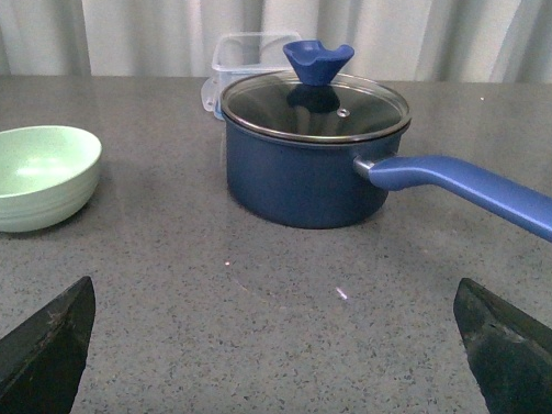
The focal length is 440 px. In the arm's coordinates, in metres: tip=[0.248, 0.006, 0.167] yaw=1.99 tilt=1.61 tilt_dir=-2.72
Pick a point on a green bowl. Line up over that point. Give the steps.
Green bowl: at (24, 179)
Spot straight below the gripper: below the image
Error right in the image: about -0.219 m
Error up in the image: about 0.312 m
Image right, in the arm's axes = (cos(yaw), sin(yaw)) = (cos(1.99), sin(1.99)) = (-0.407, 0.913)
Image up, in the arm's axes = (-sin(yaw), cos(yaw)) = (-0.913, -0.407)
Move = error right * image right + error up * image up = -0.219 * (-0.407, 0.913) + 0.312 * (-0.913, -0.407) = (-0.196, -0.327) m
Target = tip + move = (0.248, 0.006) + (-0.196, -0.327) = (0.052, -0.321) m
Length of the move = sqrt((-0.196)^2 + (-0.327)^2) = 0.381 m
Lined up before the move (within 0.02 m)? 0.381 >= 0.02, so no
